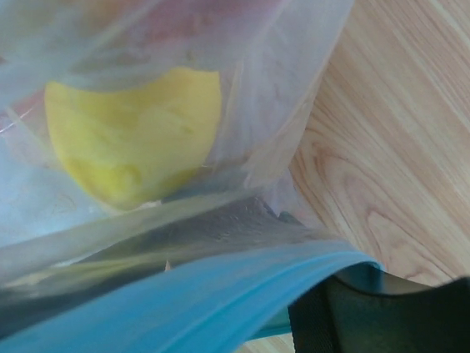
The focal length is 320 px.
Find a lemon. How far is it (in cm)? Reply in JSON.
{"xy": [131, 145], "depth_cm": 14.6}
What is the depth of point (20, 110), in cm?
15.3
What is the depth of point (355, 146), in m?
0.153
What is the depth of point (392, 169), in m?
0.153
